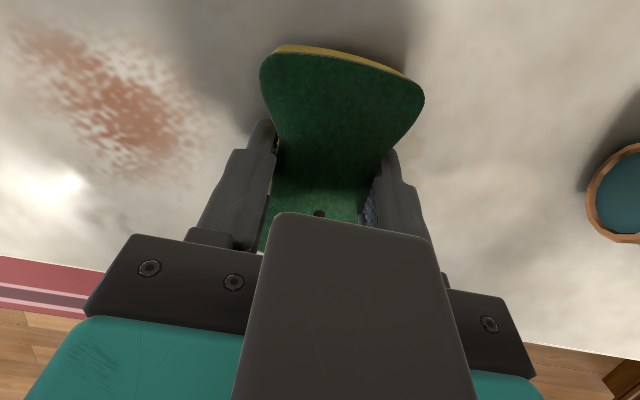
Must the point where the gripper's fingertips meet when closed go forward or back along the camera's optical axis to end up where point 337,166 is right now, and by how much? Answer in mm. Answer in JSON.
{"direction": "back", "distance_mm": 25}

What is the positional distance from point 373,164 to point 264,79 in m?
0.057

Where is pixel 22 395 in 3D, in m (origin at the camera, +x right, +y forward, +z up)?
(-1.608, 1.671, -1.057)

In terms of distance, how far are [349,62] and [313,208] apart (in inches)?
2.49

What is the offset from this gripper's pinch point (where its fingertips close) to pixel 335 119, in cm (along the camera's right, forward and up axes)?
(0.5, -3.4, 1.0)

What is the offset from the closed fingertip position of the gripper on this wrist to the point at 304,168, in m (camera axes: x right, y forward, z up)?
(-0.008, -0.024, -0.009)

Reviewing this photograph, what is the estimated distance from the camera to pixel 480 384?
0.062 metres

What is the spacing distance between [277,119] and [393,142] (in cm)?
4.9

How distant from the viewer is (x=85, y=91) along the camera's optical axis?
0.149 metres

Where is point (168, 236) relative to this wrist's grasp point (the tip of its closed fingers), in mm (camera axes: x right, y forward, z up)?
(-95, 34, -45)

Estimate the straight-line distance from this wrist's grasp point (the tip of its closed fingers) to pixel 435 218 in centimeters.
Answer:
8.0

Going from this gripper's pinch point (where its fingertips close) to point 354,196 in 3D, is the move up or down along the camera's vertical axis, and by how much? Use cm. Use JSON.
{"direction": "down", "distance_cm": 2.1}

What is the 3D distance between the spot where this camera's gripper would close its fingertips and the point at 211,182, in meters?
0.065

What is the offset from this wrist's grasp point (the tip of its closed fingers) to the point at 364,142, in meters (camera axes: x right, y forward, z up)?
(0.017, -0.029, 0.001)

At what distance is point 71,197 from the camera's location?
0.177 m

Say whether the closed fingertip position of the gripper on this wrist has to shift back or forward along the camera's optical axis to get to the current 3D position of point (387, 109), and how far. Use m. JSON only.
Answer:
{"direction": "back", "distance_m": 0.035}

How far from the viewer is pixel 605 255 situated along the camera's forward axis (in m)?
0.197

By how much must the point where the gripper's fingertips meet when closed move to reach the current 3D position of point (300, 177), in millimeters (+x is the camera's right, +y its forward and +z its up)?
(-10, -21, -12)

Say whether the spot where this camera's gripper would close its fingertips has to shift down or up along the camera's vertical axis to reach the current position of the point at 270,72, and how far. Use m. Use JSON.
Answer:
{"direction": "up", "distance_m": 0.025}

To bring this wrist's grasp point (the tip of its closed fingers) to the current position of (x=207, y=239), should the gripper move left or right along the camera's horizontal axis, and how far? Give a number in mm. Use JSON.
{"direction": "left", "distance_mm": 32}
